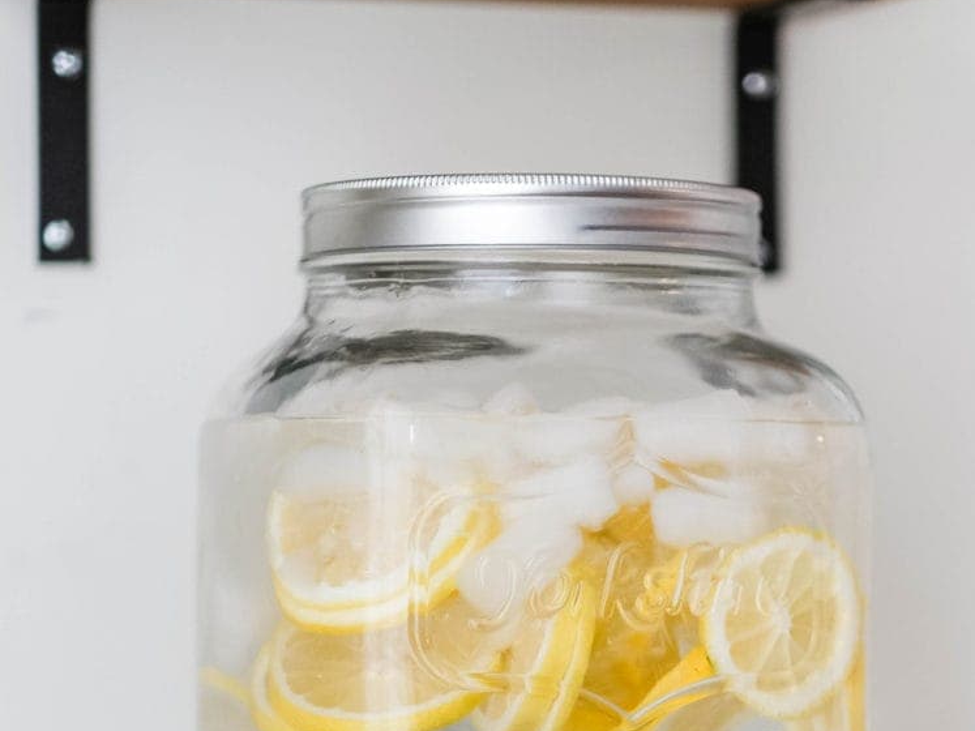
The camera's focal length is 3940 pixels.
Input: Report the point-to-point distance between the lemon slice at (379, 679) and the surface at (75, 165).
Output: Measured point to point, the lemon slice at (379, 679) and the surface at (75, 165) are 224 millimetres apart.
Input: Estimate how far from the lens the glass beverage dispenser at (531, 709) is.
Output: Measured from the camera, the glass beverage dispenser at (531, 709) is 999 millimetres away.
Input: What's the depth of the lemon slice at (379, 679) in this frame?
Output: The lemon slice at (379, 679) sits 998 millimetres from the camera.
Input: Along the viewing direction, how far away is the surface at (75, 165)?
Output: From the lens, the surface at (75, 165) is about 1136 millimetres away.
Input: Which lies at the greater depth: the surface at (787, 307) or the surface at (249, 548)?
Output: When the surface at (787, 307) and the surface at (249, 548) are compared by camera distance, the farther is the surface at (787, 307).
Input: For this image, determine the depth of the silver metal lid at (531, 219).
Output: The silver metal lid at (531, 219) sits 1010 millimetres from the camera.
